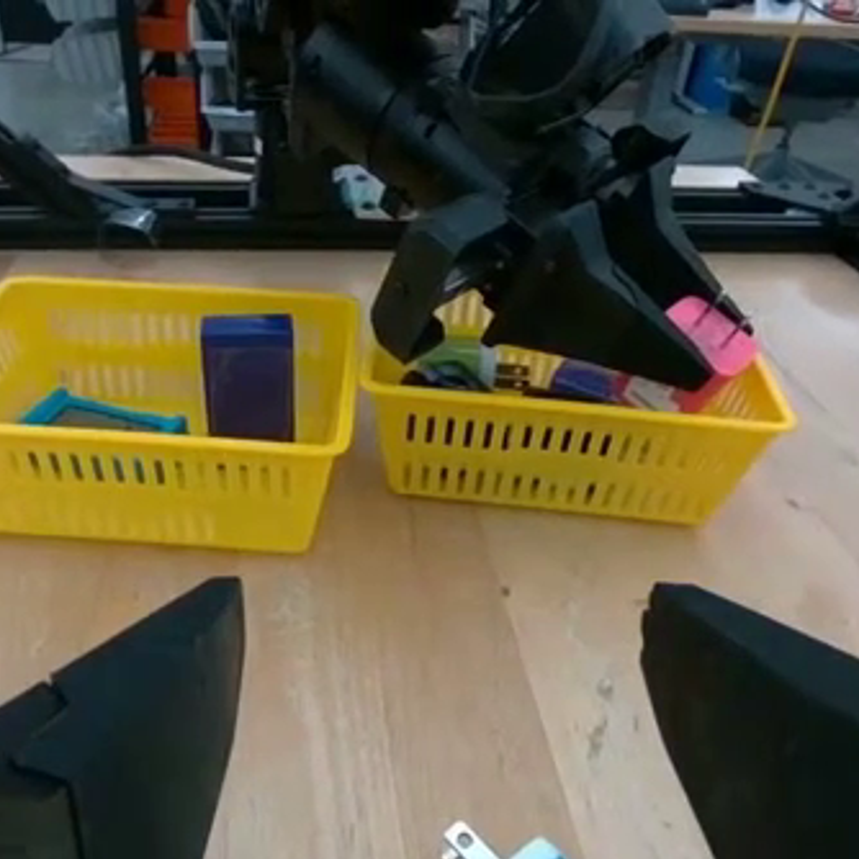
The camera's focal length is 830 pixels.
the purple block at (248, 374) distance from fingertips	0.214 m
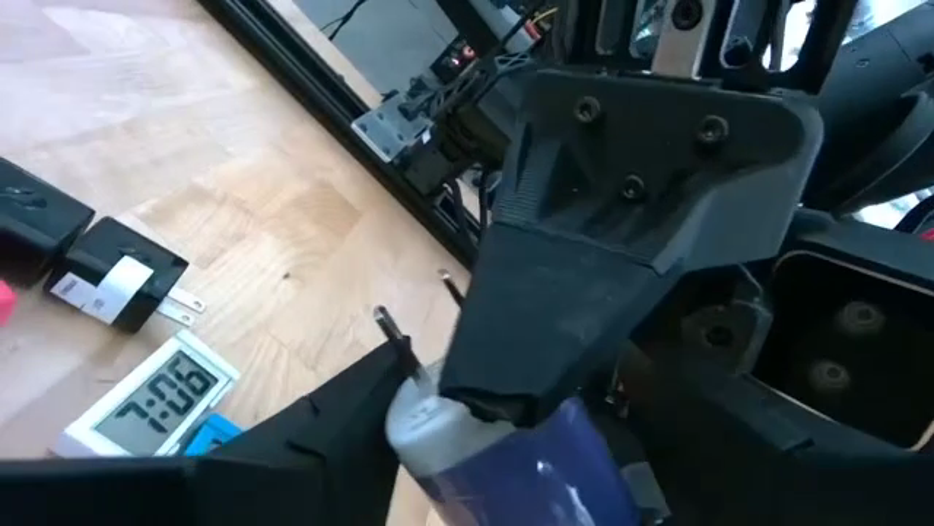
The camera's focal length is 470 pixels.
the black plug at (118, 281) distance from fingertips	0.174 m
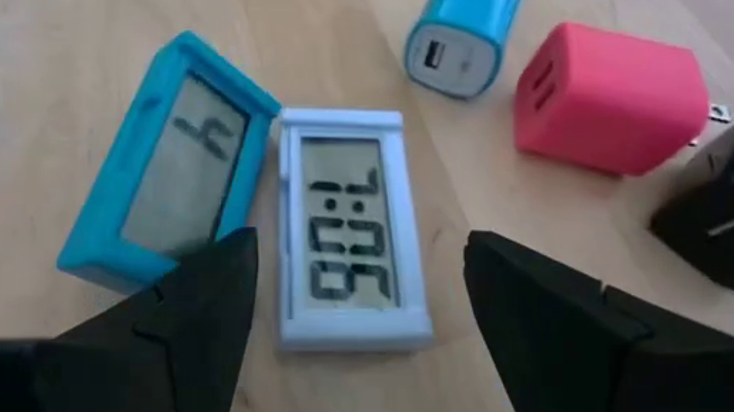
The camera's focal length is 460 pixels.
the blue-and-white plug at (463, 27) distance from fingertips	0.072 m
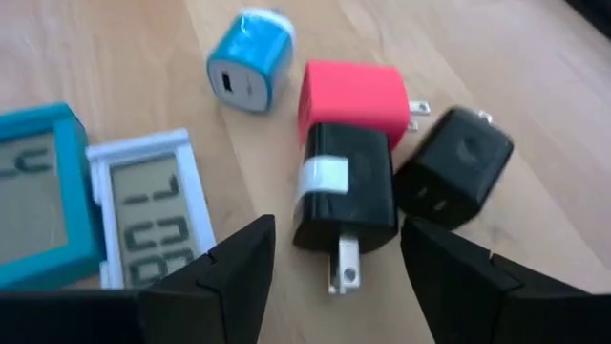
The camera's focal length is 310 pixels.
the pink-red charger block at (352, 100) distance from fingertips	0.047 m
